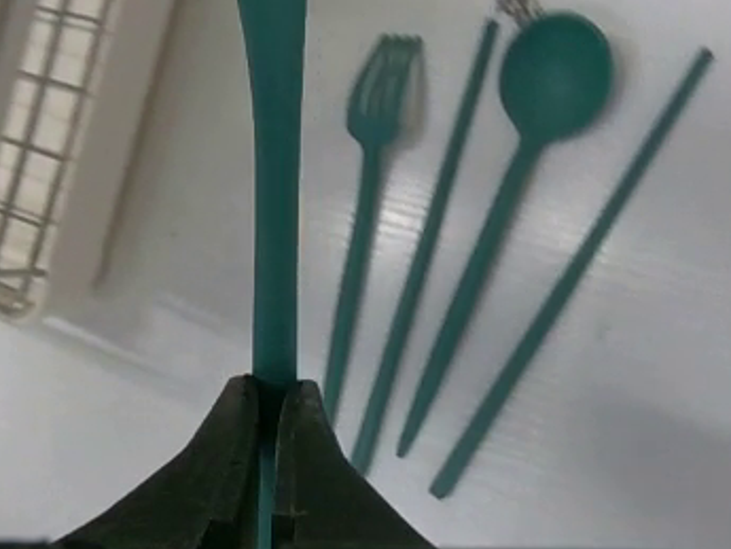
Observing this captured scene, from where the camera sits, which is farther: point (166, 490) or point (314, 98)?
point (314, 98)

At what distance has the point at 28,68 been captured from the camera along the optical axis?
0.366 m

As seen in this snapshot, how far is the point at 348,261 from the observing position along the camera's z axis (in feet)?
1.128

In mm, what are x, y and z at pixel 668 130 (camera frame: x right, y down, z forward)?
(106, -51, 301)

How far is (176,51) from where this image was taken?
1.269 ft

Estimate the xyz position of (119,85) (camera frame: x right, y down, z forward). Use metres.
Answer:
(-0.106, -0.081, 0.354)

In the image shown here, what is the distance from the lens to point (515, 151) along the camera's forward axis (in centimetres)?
31.8

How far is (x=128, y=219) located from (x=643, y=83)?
234 mm

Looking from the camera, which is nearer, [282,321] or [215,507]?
[215,507]

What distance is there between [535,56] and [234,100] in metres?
0.137

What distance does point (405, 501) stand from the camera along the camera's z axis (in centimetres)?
33.2

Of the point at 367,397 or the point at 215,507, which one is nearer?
the point at 215,507

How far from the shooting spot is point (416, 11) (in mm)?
342

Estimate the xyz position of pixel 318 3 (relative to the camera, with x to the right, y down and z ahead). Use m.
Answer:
(-0.021, -0.117, 0.359)

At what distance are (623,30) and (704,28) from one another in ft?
0.088

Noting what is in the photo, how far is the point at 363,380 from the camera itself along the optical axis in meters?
0.342

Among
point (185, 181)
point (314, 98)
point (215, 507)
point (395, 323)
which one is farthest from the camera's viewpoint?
point (185, 181)

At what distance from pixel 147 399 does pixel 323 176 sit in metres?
0.134

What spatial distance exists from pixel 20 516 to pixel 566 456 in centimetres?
27.6

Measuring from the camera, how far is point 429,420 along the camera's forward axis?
330 mm

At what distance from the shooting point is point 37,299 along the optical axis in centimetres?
34.8

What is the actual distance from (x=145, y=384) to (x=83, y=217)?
0.275 ft

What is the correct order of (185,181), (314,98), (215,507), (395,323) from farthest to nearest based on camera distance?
(185,181)
(314,98)
(395,323)
(215,507)
